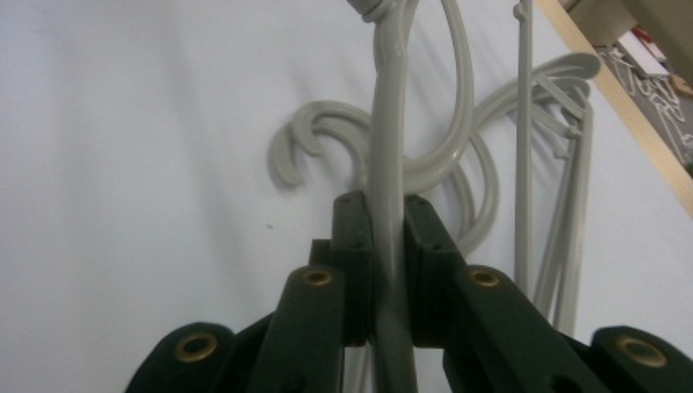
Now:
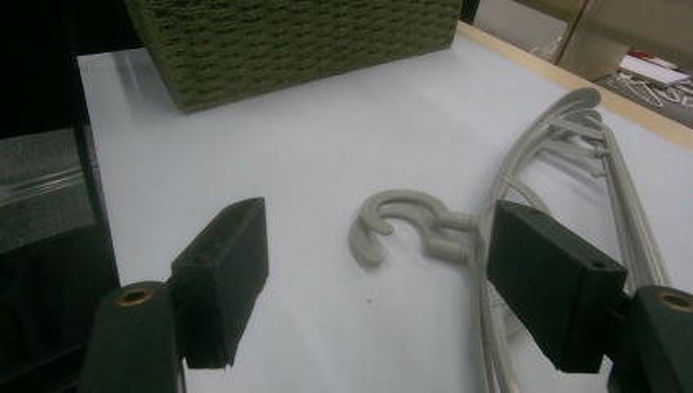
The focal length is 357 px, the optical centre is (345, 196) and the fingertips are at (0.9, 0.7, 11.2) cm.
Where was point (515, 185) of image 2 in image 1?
[474, 141]
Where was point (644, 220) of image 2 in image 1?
[583, 214]
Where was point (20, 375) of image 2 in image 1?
out of view
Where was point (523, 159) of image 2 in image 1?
[495, 113]
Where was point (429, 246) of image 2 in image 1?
[358, 180]
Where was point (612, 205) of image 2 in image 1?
[559, 192]
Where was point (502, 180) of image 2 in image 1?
[464, 131]
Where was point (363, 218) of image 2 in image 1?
[293, 129]
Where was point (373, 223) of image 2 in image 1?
[302, 139]
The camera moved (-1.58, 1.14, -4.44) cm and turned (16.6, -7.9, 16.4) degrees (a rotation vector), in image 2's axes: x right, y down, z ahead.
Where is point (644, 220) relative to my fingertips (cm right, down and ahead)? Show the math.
Match in image 1: (583, 214)
Lens distortion: small
Without the rotation = (583, 214) rotated by (-16.6, 7.9, -16.4) degrees = (681, 241)
Parallax in x = 681 - 644 = 37 px
Pixels from centre = 681 - 345 = 336 px
Depth = (focal length * move right - pixels from centre * move ahead) / parallax = (357 * (-1.58) - 336 * (-4.44)) / 37 = (-564.06 - (-1491.84)) / 37 = 927.78 / 37 = 25.1 cm
Right of the camera ≈ 21.3 cm
Down from the camera ≈ 1.7 cm
Offset = (right, down, depth) - fingertips = (21.3, 1.7, 25.1) - (0.9, 0.7, 11.2) = (20.4, 1.0, 13.9) cm
Between the fingers? no
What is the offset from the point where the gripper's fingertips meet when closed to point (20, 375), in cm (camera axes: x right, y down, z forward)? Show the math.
Match in image 1: out of view, so can't triangulate
Depth by eye ≈ 22.6 cm
Right of the camera = (x - centre x) * depth / focal length = (20 - 345) * 22.6 / 357 = -20.6 cm
Down from the camera = (y - centre y) * depth / focal length = (375 - 196) * 22.6 / 357 = 11.3 cm
Offset = (right, down, depth) - fingertips = (-20.6, 11.3, 22.6) - (0.9, 0.7, 11.2) = (-21.5, 10.6, 11.4) cm
Between the fingers? no
